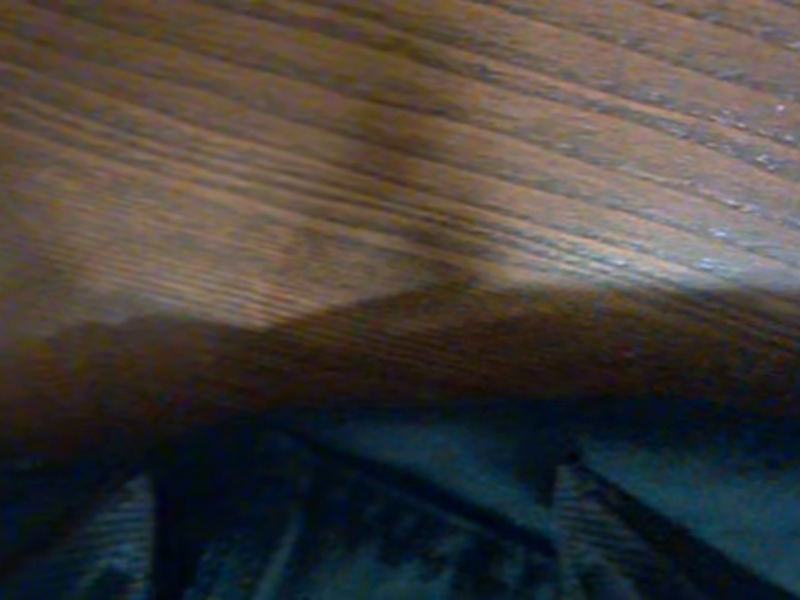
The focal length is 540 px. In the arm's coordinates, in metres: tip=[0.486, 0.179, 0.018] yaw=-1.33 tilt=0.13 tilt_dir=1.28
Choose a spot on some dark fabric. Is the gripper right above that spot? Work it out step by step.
Dark fabric: at (374, 517)
Going straight down, the gripper lands at: (353, 482)
Offset right in the image ~ 0.004 m
Offset up in the image ~ -0.005 m
Image right, in the arm's axes = (cos(yaw), sin(yaw)) = (cos(-1.33), sin(-1.33)) = (0.238, -0.971)
Image up, in the arm's axes = (-sin(yaw), cos(yaw)) = (0.971, 0.238)
Move = offset right * image right + offset up * image up = 0.004 * (0.238, -0.971) + (-0.005) * (0.971, 0.238) = (-0.004, -0.005) m
New position = tip + move = (0.486, 0.179) + (-0.004, -0.005) = (0.482, 0.174) m
Distance to move = sqrt((-0.004)**2 + (-0.005)**2) = 0.006 m
Lined up (within 0.02 m)? 0.006 < 0.02, so yes
